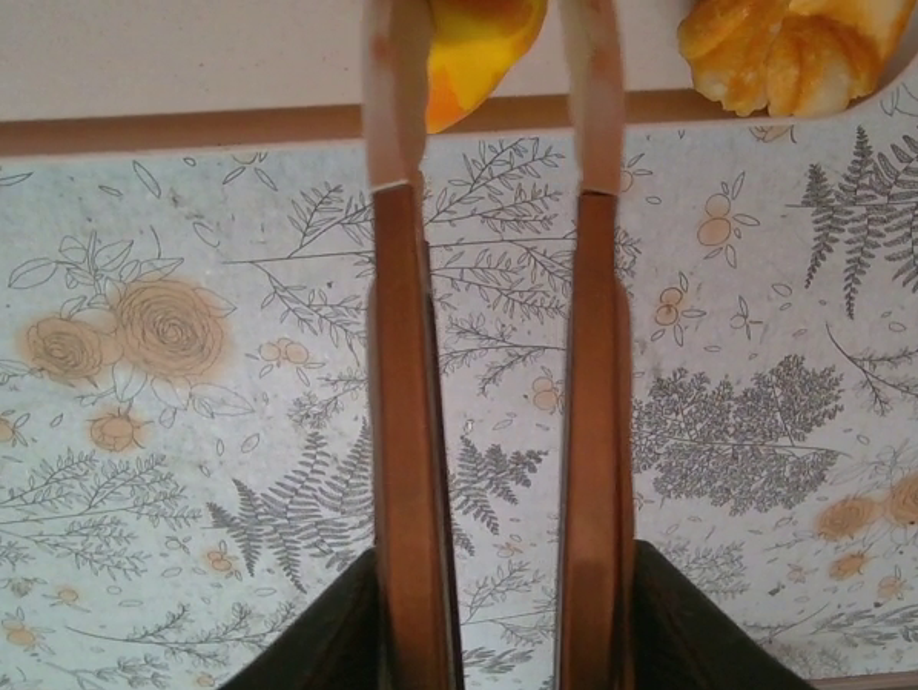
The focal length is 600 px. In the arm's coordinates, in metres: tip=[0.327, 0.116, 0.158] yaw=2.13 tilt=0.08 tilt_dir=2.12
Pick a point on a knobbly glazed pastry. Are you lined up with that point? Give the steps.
Knobbly glazed pastry: at (799, 45)
Going straight down, the gripper lands at: (468, 280)
Offset right in the image: about 0.098 m
Offset up in the image: about 0.078 m
Image right, in the arm's axes = (cos(yaw), sin(yaw)) = (cos(2.13), sin(2.13)) = (-0.531, 0.848)
Image up, in the arm's axes = (-sin(yaw), cos(yaw)) = (-0.848, -0.531)
Move = offset right * image right + offset up * image up = 0.098 * (-0.531, 0.848) + 0.078 * (-0.848, -0.531) = (-0.118, 0.042) m
New position = tip + move = (0.327, 0.116) + (-0.118, 0.042) = (0.209, 0.158) m
Length of the move = sqrt((-0.118)^2 + 0.042^2) = 0.125 m
Lined up (within 0.02 m)? 0.125 >= 0.02, so no
